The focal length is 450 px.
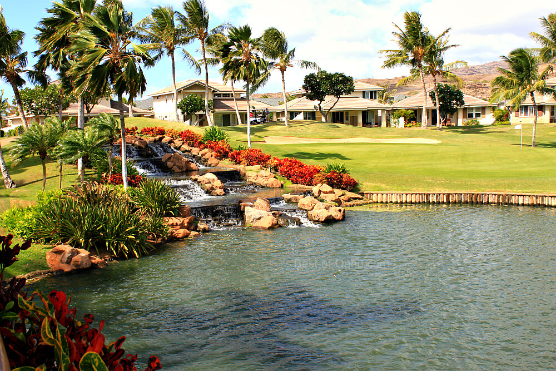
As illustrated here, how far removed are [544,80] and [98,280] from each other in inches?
1832

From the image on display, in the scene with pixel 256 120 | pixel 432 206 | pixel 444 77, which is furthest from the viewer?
pixel 256 120

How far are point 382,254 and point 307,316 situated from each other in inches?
213

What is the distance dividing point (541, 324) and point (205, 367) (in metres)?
7.11

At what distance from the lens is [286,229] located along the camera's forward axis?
18875mm

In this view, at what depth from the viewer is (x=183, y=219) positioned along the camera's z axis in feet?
60.4

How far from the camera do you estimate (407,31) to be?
59.1 metres

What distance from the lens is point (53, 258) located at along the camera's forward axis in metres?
13.6

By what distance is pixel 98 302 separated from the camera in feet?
36.9

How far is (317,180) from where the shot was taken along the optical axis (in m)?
25.7

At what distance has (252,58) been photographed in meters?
33.3

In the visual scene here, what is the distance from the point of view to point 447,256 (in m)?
14.4

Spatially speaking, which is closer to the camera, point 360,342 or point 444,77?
point 360,342

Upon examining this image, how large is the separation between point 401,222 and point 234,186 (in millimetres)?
10367

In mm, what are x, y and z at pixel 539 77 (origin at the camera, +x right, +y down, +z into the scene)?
(26083, -10833, 44969)

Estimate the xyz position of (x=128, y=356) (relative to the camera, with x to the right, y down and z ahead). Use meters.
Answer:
(-1.07, 1.22, 3.22)

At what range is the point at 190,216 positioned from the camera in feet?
63.1

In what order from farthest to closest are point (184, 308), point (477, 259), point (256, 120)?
1. point (256, 120)
2. point (477, 259)
3. point (184, 308)

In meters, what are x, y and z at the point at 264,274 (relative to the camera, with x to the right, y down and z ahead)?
(-0.40, 2.60, 13.13)

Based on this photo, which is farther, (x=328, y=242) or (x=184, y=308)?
(x=328, y=242)

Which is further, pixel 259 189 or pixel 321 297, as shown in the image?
pixel 259 189

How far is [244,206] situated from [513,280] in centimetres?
1159

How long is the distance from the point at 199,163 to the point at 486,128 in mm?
49806
